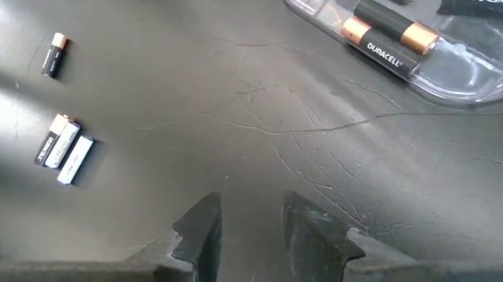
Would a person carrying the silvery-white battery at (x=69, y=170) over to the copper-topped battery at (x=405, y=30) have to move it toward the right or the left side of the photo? Right.
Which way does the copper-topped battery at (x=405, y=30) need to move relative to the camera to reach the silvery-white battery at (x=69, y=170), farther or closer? Farther.
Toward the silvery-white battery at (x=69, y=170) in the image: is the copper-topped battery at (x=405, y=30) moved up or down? Down.
